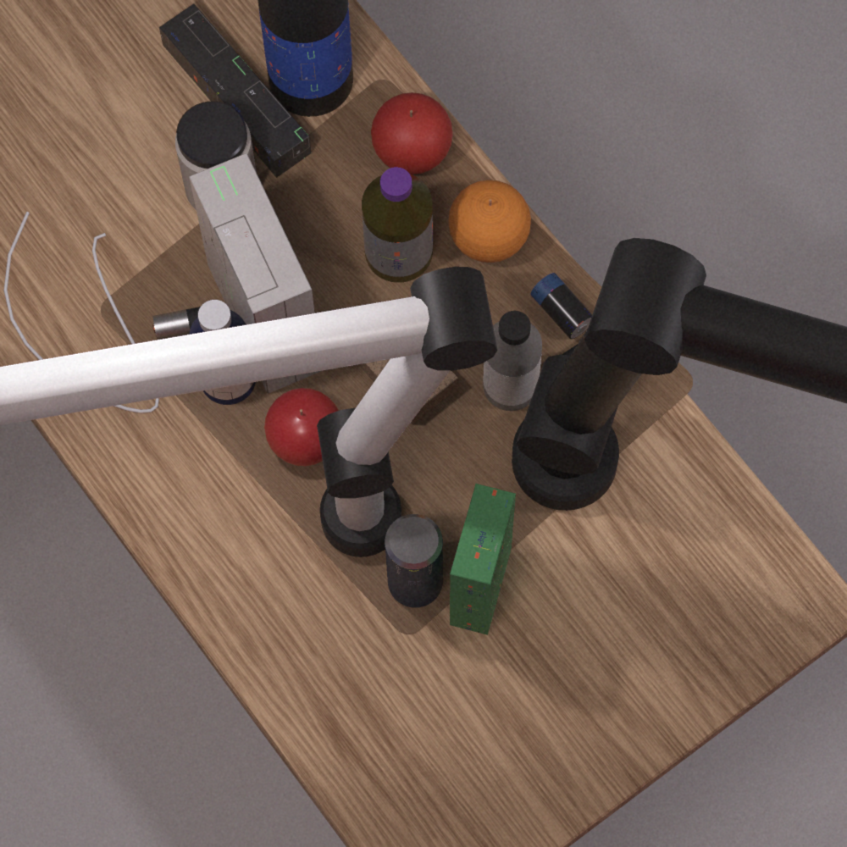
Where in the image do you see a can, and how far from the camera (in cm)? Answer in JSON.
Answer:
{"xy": [414, 560], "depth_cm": 232.1}

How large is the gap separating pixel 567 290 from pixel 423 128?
21.7 centimetres

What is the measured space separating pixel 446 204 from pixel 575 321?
193 mm

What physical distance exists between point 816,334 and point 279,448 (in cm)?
60.2

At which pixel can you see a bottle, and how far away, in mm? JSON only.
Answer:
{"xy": [513, 362], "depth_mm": 2406}

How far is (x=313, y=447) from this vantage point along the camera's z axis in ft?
8.01

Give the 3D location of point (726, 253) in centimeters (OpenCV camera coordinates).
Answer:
(40.6, -22.8, 341.4)

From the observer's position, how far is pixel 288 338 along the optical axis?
202.2 cm

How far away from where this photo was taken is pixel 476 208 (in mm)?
2509

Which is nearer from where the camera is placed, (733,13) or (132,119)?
(132,119)

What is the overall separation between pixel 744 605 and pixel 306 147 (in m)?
0.64

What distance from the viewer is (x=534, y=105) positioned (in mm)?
3494

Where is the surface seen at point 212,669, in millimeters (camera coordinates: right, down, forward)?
(-267, 311, 3219)

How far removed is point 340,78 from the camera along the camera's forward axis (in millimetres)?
2582

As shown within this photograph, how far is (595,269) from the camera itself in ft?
11.18

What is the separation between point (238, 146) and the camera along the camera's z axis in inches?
97.53

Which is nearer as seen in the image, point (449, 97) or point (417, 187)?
point (417, 187)

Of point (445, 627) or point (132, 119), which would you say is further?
point (132, 119)

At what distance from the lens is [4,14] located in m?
2.67
